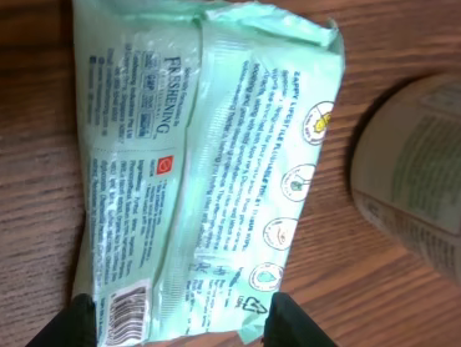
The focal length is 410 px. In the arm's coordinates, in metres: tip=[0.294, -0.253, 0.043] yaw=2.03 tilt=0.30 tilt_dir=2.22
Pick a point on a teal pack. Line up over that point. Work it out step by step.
Teal pack: at (208, 74)
Spot straight below the gripper: (142, 246)
Error right in the picture ≈ 0.016 m
Error up in the picture ≈ 0.051 m
Picture right, in the arm's axes = (cos(yaw), sin(yaw)) = (cos(2.03), sin(2.03)) = (-0.443, 0.896)
Picture up, in the arm's axes = (-sin(yaw), cos(yaw)) = (-0.896, -0.443)
Move = error right * picture right + error up * picture up = 0.016 * (-0.443, 0.896) + 0.051 * (-0.896, -0.443) = (-0.053, -0.008) m
New position = tip + move = (0.294, -0.253) + (-0.053, -0.008) = (0.241, -0.261) m
Distance to move = sqrt((-0.053)^2 + (-0.008)^2) = 0.054 m
Lined up before the move (within 0.02 m)? 0.054 >= 0.02, so no
